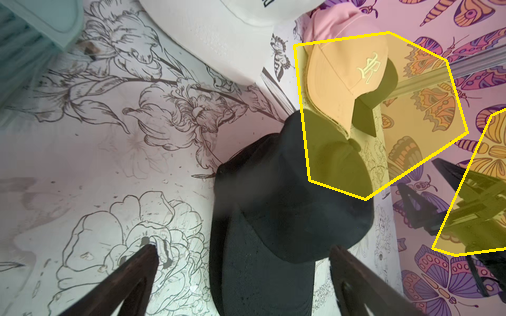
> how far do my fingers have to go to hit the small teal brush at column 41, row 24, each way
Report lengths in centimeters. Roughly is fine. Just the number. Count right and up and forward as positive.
[-14, +11, +8]
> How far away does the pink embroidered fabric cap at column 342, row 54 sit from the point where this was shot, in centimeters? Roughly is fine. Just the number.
32
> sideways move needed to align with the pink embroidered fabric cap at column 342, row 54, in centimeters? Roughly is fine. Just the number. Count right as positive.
+18
